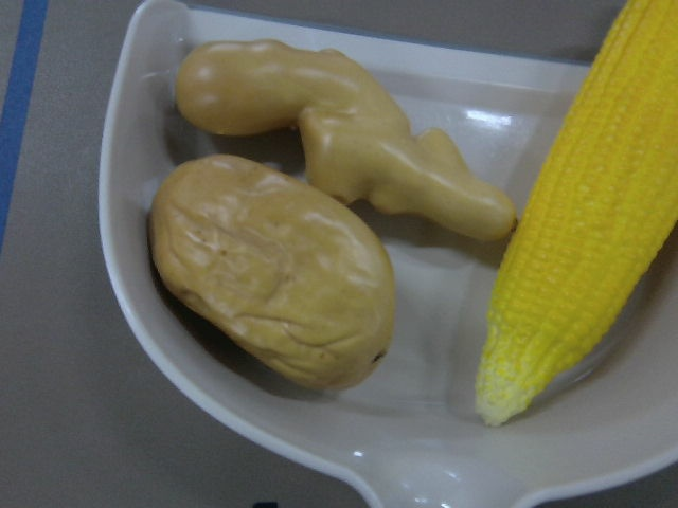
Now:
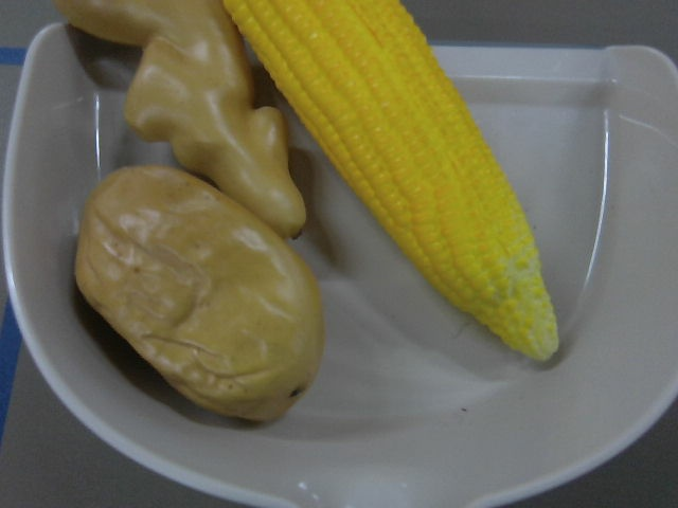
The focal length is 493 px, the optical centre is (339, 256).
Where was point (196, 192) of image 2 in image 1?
moved
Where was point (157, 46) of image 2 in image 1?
moved
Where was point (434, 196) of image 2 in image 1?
moved
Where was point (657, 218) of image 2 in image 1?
out of view
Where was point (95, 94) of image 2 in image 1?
out of view
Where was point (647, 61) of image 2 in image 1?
out of view
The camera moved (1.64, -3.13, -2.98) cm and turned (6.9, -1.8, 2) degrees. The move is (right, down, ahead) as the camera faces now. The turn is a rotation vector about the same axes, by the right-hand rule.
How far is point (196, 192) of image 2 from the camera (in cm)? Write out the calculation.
Same point in image 1: it moved, so can't triangulate
Depth by eye ≈ 15.4 cm
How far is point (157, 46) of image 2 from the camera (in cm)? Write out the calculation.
Same point in image 1: it moved, so can't triangulate
Depth by eye ≈ 17.3 cm
